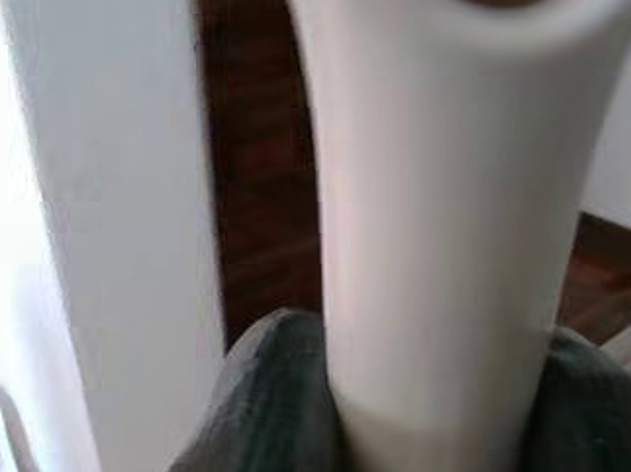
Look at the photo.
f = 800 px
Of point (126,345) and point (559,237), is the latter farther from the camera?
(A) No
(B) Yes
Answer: (A) No
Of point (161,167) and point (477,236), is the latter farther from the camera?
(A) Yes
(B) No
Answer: (B) No
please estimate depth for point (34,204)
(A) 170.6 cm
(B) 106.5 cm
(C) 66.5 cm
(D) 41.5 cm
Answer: (C) 66.5 cm
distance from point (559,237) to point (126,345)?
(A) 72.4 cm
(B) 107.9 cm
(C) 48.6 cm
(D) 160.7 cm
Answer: (A) 72.4 cm
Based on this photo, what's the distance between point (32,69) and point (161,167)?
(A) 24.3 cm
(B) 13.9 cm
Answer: (B) 13.9 cm
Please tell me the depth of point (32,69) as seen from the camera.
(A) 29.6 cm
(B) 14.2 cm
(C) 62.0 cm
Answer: (C) 62.0 cm
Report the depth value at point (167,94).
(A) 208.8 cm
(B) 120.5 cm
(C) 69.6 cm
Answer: (C) 69.6 cm
